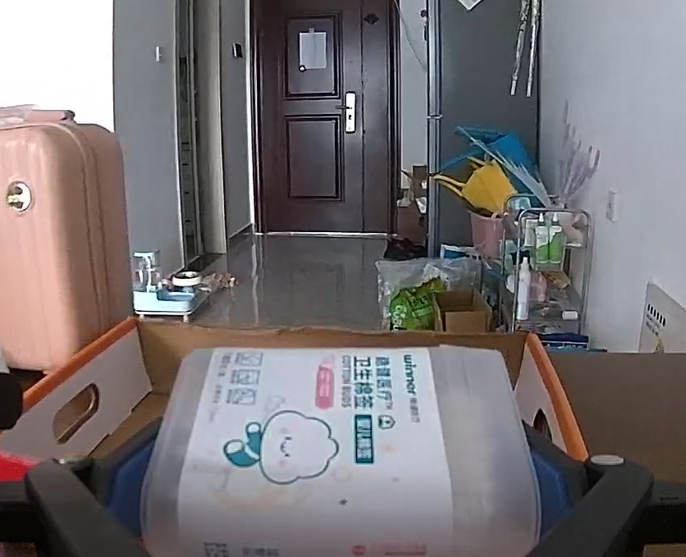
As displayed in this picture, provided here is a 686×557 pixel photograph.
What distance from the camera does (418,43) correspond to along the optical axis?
446.5 centimetres

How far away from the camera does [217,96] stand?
13.114 ft

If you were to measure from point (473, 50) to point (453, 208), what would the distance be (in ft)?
2.649

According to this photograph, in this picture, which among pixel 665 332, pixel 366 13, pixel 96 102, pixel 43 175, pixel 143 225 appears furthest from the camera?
pixel 366 13

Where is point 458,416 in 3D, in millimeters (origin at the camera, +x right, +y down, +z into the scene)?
(24, 28, 122)

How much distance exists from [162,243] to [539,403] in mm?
3209

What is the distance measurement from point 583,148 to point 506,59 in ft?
3.163

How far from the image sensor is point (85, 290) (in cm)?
52.7

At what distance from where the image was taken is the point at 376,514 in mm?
104

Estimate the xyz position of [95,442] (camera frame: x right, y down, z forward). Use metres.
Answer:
(-0.184, 0.122, 0.417)

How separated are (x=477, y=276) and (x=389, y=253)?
1608mm

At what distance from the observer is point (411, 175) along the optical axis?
169.82 inches

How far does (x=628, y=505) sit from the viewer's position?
0.076m

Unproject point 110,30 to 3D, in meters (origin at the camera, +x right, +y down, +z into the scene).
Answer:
(-1.075, -1.149, 2.522)

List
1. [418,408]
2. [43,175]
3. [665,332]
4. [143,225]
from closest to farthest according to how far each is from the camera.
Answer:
[418,408], [43,175], [665,332], [143,225]

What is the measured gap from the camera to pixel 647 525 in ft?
0.269

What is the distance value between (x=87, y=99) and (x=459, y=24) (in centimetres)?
183.2

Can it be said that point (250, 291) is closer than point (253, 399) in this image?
No

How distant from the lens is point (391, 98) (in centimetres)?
462.0

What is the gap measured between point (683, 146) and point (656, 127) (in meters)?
0.182

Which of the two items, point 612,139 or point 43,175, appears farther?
point 612,139

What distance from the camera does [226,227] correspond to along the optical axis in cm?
418.1

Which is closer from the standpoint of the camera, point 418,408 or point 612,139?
point 418,408
